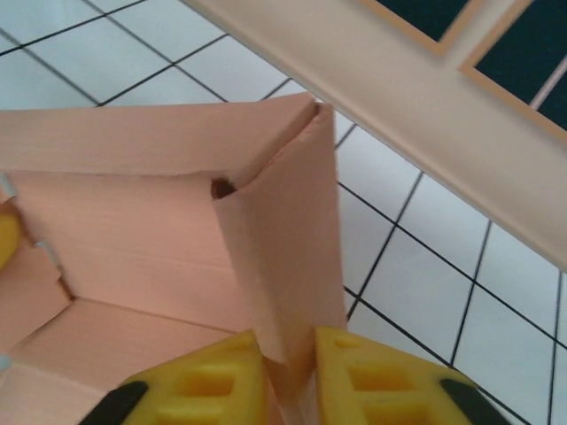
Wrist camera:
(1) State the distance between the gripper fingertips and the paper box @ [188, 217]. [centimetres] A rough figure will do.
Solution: 7 cm.
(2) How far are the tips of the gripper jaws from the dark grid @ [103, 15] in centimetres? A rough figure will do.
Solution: 45 cm.
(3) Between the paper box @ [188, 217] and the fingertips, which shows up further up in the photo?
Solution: The paper box @ [188, 217].
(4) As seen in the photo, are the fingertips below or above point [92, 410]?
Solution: Above.
